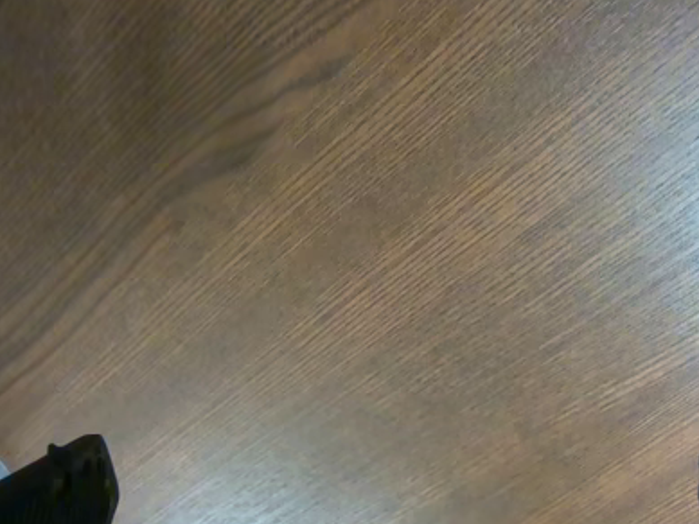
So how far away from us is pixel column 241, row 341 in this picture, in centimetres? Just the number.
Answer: 27.5
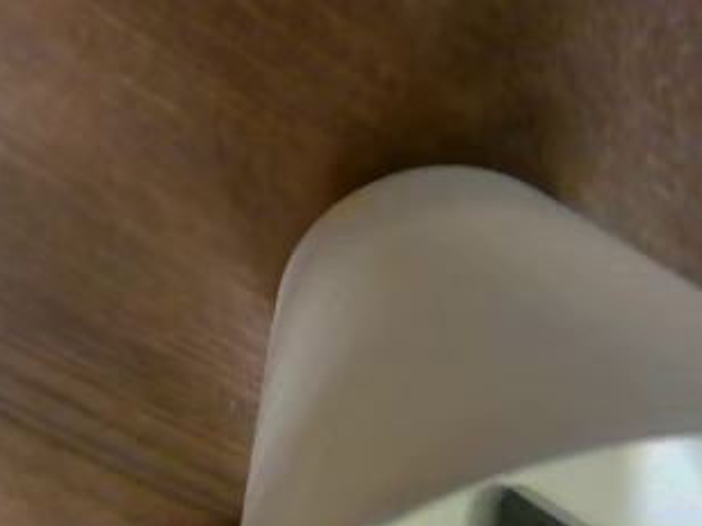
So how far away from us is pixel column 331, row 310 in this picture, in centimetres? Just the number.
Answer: 10.1
